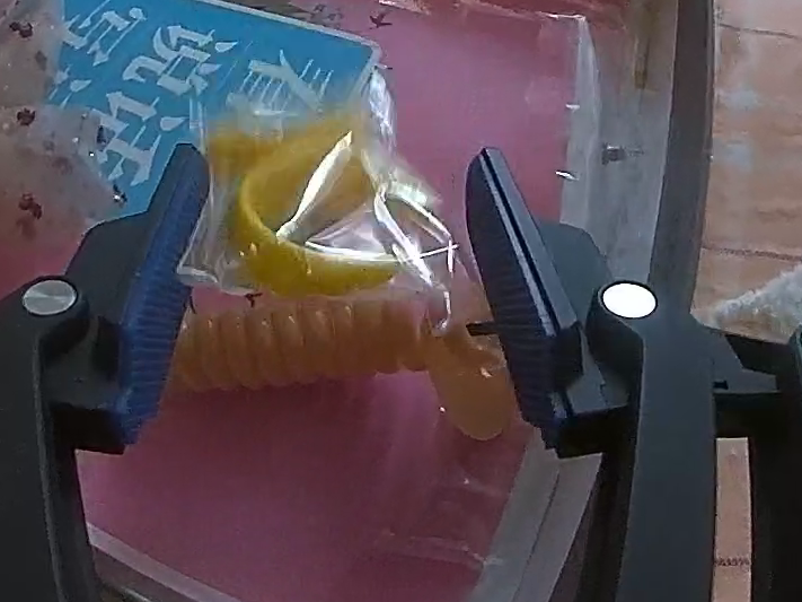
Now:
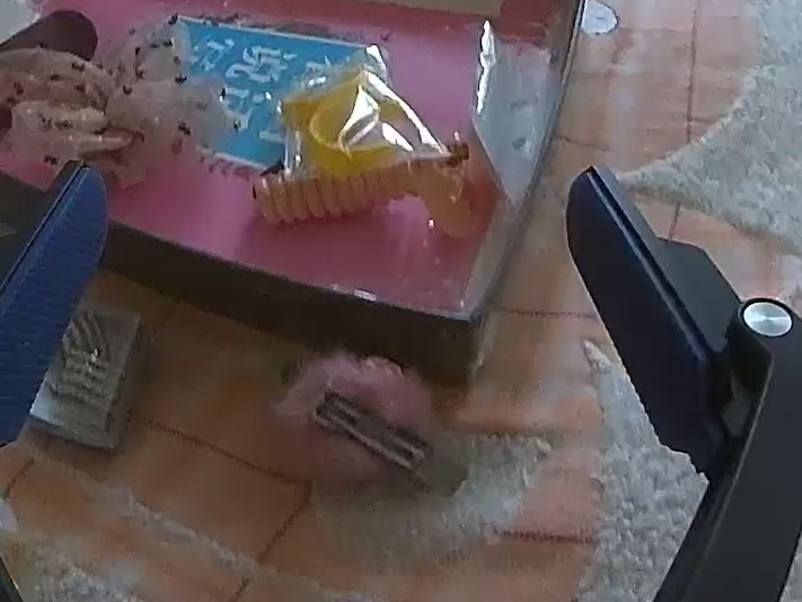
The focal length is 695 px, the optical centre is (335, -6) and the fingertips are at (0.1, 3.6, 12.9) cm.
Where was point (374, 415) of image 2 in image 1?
out of view
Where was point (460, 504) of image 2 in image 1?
out of view
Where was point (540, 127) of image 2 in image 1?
[645, 206]
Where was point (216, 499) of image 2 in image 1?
out of view
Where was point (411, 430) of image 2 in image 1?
out of view
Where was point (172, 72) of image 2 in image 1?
[24, 91]
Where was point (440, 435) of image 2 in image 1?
out of view
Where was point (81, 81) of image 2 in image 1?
out of view
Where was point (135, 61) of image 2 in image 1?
out of view
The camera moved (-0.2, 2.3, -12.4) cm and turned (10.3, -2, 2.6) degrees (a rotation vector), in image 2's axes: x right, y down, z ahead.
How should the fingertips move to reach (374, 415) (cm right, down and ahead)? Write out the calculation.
Same point in image 1: out of view, so can't triangulate
Estimated depth ≈ 14.4 cm
Right of the camera ≈ 0.9 cm
Down from the camera ≈ 10.1 cm
From the fingertips = (right, down, depth) - fingertips = (0.9, 10.1, 14.4) - (0.1, 3.6, 12.9) = (0.8, 6.5, 1.5) cm
Between the fingers? no
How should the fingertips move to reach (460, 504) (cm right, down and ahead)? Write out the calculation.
Same point in image 1: out of view, so can't triangulate
Estimated depth ≈ 13.8 cm
Right of the camera ≈ 3.2 cm
Down from the camera ≈ 12.8 cm
From the fingertips = (right, down, depth) - fingertips = (3.2, 12.8, 13.8) - (0.1, 3.6, 12.9) = (3.1, 9.2, 0.9) cm
Between the fingers? no
